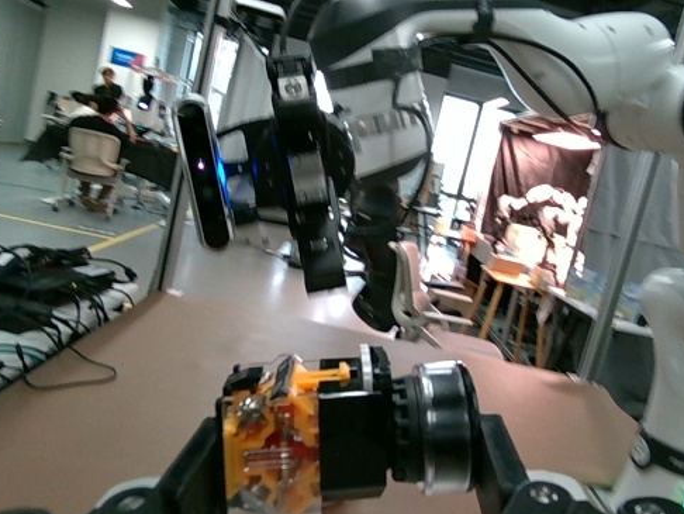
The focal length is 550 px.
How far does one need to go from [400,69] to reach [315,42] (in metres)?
0.09

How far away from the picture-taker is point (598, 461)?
1026mm

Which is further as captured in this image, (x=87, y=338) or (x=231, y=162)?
(x=87, y=338)

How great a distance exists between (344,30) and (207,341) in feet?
2.85

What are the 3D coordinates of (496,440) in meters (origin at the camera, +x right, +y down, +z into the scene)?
(0.039, 0.046, 0.137)

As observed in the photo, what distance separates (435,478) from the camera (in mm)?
141

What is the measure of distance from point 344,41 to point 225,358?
80.4cm

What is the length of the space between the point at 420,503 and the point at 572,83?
596 mm

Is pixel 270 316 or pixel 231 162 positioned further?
pixel 270 316

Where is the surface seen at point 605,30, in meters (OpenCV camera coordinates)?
(0.304, -0.261, 0.591)

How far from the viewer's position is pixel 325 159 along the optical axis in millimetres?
396

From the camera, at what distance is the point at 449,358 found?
146.5 centimetres

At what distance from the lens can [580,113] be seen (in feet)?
1.98

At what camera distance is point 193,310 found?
1399 mm

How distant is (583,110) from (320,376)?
56.9cm

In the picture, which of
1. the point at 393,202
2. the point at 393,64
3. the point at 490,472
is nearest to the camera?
the point at 490,472

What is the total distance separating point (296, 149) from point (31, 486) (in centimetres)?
54.9

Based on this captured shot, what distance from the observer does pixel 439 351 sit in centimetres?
150.7

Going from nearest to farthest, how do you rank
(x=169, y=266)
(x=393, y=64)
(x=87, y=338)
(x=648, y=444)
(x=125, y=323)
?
(x=393, y=64) < (x=648, y=444) < (x=87, y=338) < (x=125, y=323) < (x=169, y=266)

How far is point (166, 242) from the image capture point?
141.2 cm

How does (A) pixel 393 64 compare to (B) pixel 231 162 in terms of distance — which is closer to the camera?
(B) pixel 231 162

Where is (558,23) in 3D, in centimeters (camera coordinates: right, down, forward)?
(23.9, -25.9, 57.3)

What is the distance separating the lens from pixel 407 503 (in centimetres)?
77.4
